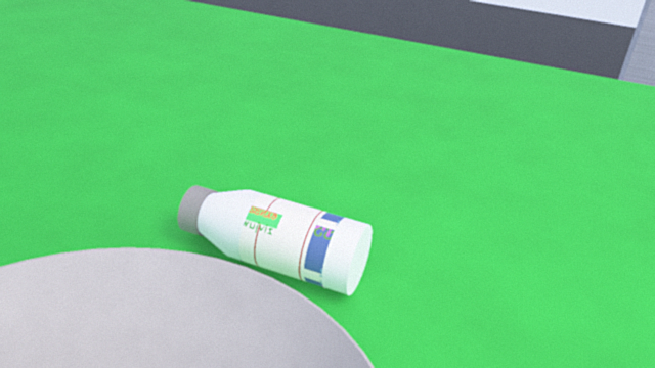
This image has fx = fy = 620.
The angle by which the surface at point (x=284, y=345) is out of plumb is 35 degrees.
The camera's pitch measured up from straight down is 58 degrees.
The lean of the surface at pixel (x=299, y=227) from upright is 60 degrees.
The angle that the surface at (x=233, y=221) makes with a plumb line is 39 degrees.
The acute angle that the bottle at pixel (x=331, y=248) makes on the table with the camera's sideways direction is 22 degrees.
